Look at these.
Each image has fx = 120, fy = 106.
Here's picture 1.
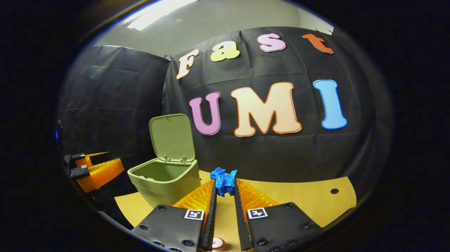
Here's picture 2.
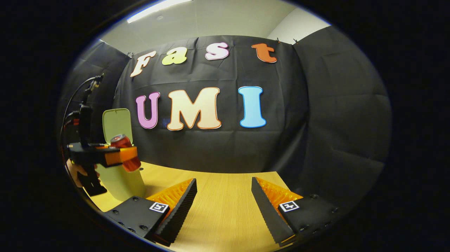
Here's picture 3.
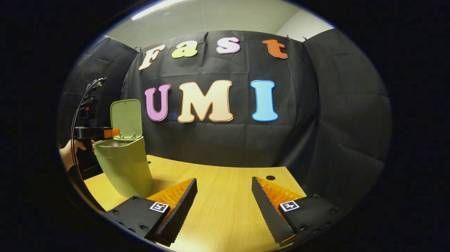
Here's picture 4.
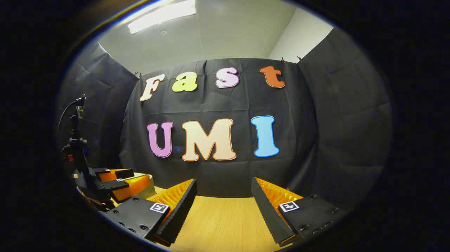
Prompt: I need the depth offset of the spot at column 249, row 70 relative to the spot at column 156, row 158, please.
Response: My estimate is 13.0 centimeters.

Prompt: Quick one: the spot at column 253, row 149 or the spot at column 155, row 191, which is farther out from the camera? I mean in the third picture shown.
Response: I think the spot at column 253, row 149.

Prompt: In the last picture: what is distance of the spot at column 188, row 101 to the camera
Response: Estimated at 81.4 centimeters.

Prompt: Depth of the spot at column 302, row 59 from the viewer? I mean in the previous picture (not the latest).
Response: Approximately 59.7 centimeters.

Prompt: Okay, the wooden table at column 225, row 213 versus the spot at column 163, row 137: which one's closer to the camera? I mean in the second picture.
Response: The wooden table at column 225, row 213, by the look of it.

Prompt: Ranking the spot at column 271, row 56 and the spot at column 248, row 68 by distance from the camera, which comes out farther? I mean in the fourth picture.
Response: The spot at column 271, row 56, I'd say.

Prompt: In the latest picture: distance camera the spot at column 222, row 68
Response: I'd estimate 89.4 centimeters.

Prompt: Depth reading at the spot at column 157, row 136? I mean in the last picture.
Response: Roughly 76.1 centimeters.

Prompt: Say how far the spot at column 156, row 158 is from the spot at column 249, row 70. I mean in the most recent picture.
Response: Roughly 115.8 centimeters in a straight line.

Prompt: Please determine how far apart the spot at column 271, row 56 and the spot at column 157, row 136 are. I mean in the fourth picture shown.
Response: About 257.6 centimeters apart.

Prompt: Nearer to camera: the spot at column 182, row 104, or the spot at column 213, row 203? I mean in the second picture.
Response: It looks like the spot at column 213, row 203 is nearer.

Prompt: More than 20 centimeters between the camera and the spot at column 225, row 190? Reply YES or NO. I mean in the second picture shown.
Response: YES

